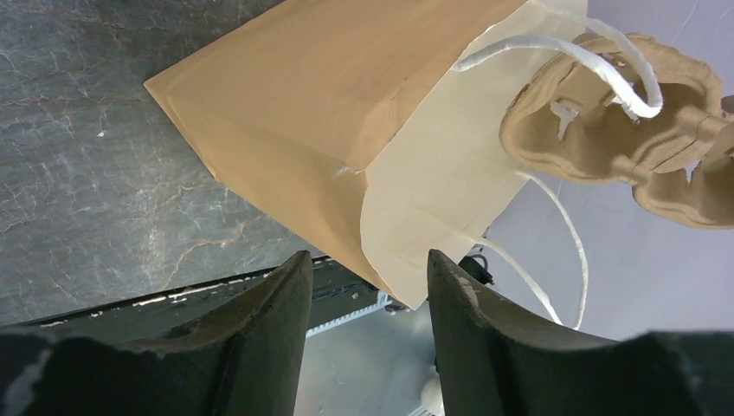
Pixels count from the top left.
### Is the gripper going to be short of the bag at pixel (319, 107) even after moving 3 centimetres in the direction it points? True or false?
True.

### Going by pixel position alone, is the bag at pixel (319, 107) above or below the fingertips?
Above.

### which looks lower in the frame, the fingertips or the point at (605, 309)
The point at (605, 309).

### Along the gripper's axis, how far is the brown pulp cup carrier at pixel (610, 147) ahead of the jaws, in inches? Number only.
4.5

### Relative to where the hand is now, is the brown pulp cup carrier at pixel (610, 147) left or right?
right

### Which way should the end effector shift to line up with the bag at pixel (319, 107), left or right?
left

